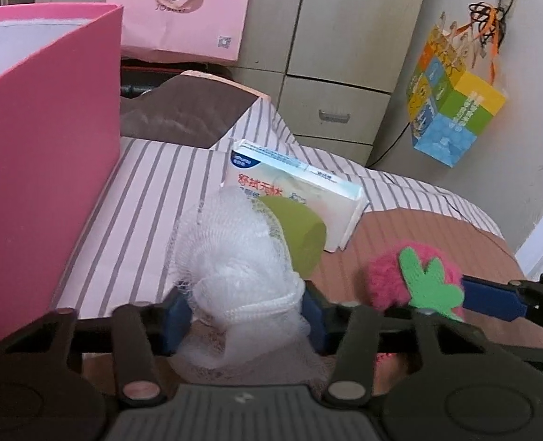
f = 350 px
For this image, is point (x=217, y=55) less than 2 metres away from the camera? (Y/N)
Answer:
Y
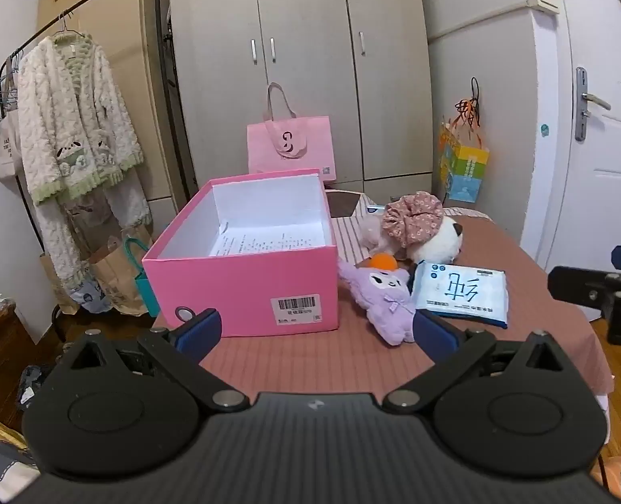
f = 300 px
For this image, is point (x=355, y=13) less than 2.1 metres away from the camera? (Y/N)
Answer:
Y
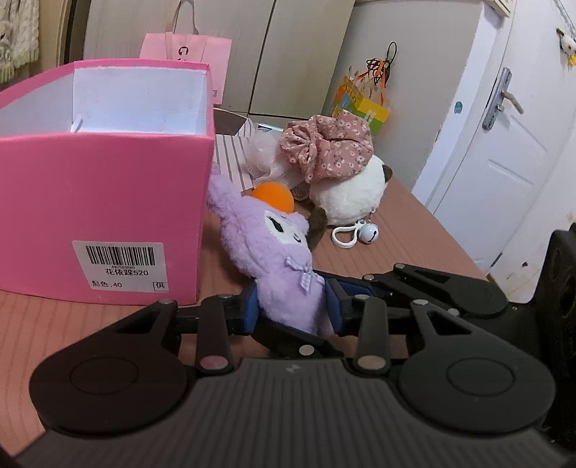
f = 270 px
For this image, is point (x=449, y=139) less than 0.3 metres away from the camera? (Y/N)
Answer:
N
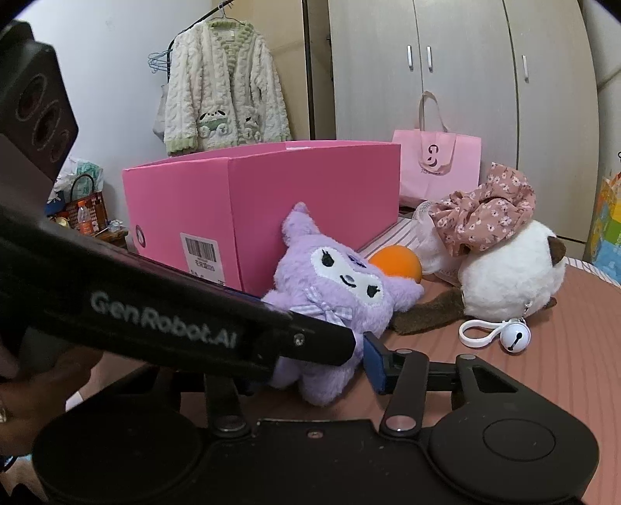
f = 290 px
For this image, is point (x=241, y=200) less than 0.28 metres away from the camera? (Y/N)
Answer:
Y
